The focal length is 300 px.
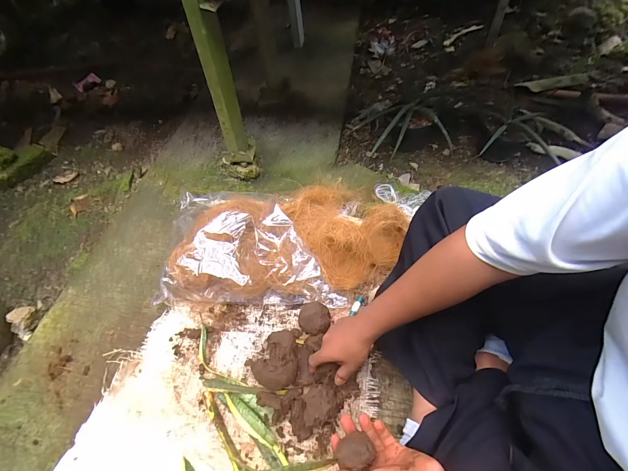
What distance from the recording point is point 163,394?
0.61 m

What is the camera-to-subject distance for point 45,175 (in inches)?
43.25

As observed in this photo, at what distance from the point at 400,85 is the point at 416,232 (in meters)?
0.95

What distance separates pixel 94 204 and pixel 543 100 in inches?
63.71

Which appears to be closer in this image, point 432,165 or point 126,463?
point 126,463

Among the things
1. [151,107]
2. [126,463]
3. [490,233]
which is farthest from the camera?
[151,107]

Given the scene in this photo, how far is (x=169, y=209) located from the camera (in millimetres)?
920

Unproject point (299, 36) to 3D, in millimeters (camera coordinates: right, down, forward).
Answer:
(-58, -820, 1278)

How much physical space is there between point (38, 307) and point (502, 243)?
3.476 feet

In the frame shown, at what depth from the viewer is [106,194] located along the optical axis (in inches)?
39.89

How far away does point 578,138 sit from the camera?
100.0 centimetres

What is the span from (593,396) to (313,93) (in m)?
1.28

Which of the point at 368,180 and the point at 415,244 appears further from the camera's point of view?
the point at 368,180

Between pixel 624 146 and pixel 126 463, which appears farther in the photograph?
pixel 126 463

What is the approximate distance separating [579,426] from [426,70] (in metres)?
1.41

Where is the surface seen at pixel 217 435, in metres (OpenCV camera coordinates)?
(-0.179, 0.374, 0.559)

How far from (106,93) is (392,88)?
4.050ft

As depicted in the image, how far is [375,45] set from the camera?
144.0 centimetres

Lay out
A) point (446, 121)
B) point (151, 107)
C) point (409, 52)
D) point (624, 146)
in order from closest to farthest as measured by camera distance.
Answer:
point (624, 146) → point (446, 121) → point (151, 107) → point (409, 52)

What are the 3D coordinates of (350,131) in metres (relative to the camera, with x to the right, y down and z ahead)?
(0.128, -0.363, 1.069)

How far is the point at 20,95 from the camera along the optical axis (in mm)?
1475

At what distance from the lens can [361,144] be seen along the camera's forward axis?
105.3cm

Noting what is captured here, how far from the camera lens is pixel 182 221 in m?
0.80
